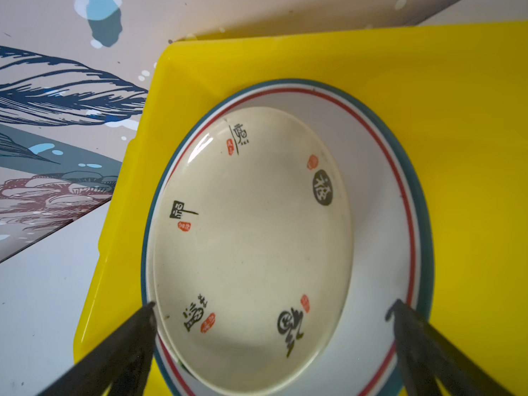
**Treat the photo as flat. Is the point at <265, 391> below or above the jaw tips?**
In the photo, the point at <265, 391> is below the jaw tips.

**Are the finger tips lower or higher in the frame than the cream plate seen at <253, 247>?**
In the frame, the finger tips appear lower than the cream plate seen at <253, 247>.

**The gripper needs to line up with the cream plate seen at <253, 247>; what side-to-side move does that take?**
Close to 1.4 centimetres to the left.

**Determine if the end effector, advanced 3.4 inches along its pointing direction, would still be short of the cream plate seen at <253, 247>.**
no

